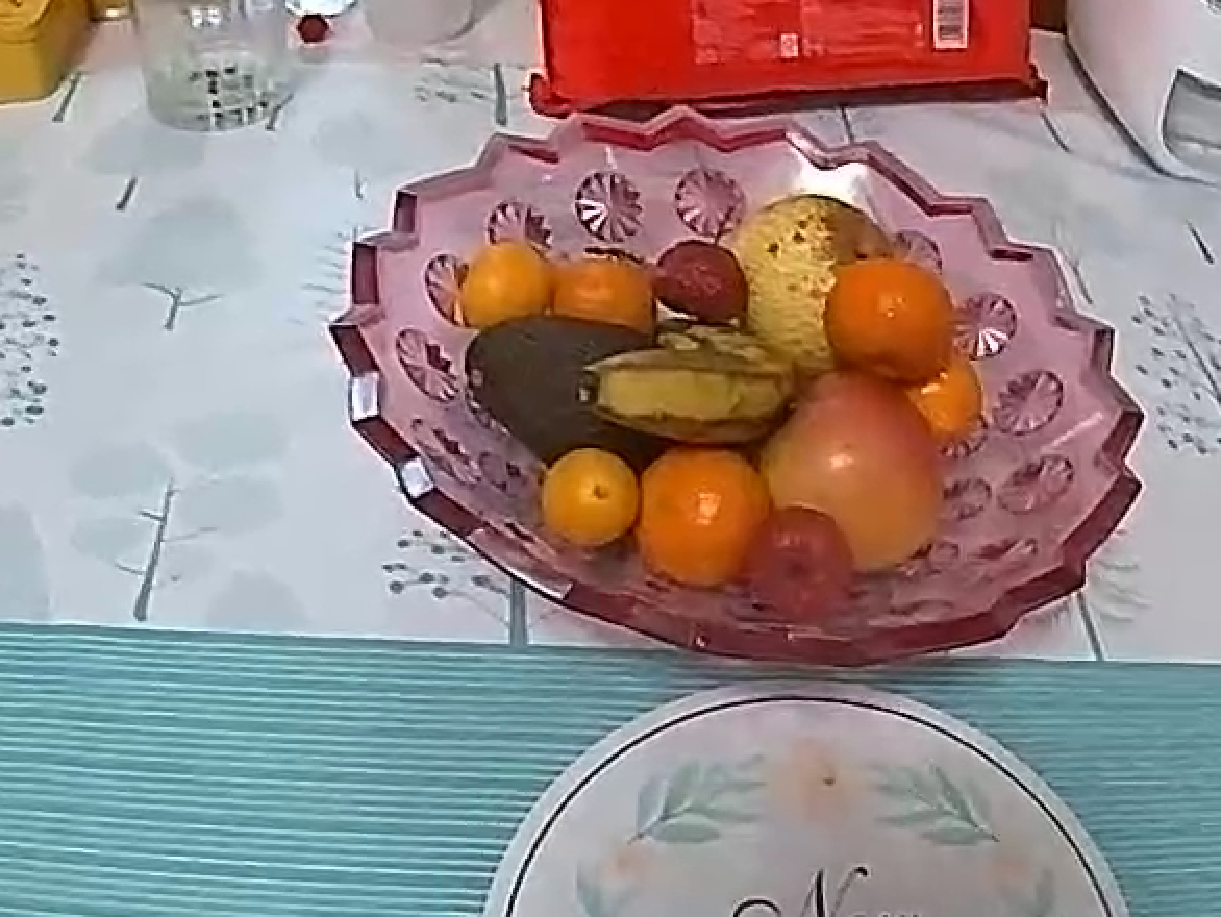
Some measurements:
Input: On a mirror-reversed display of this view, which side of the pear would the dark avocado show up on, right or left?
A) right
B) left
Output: A)
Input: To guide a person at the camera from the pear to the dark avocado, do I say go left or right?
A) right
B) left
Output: B)
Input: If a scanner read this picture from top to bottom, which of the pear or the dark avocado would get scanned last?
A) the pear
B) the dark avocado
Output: B)
